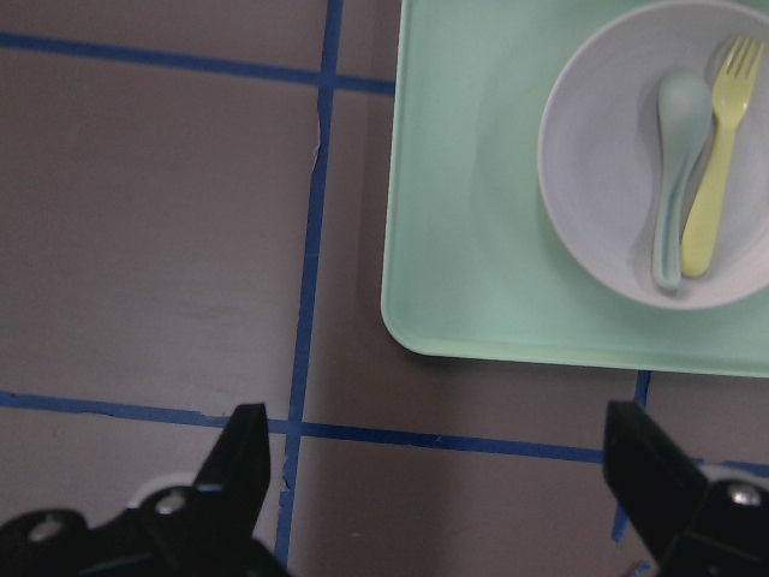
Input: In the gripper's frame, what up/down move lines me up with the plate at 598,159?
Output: 0.077 m up
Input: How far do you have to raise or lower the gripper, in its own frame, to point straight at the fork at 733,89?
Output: 0.122 m up
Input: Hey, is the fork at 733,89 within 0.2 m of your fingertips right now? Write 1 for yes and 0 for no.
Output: 0
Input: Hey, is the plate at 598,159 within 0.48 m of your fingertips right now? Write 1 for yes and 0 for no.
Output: 1
